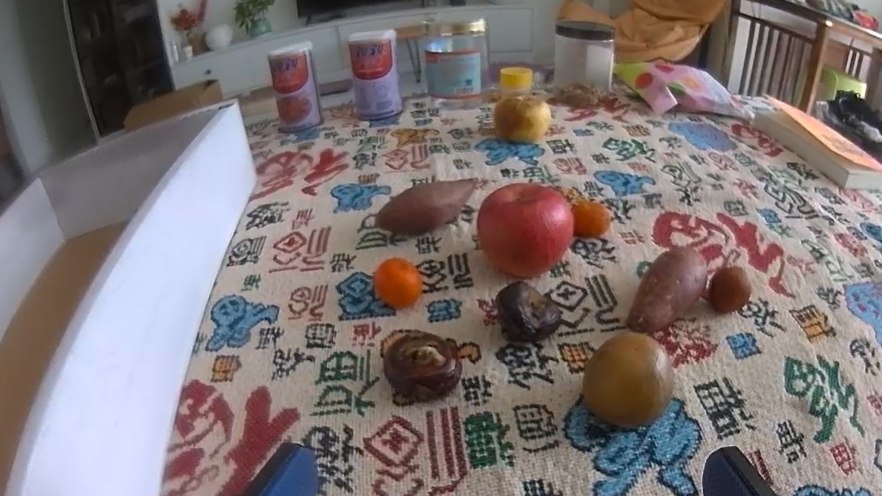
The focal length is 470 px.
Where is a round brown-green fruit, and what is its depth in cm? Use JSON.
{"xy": [627, 379], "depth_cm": 21.4}
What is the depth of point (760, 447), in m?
0.224
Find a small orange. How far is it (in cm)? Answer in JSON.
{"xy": [398, 283], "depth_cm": 28.7}
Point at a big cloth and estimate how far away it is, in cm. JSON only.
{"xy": [665, 481], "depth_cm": 21.3}
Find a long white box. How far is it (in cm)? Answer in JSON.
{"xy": [136, 299], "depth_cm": 20.6}
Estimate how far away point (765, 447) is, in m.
0.223
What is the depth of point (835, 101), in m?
0.755
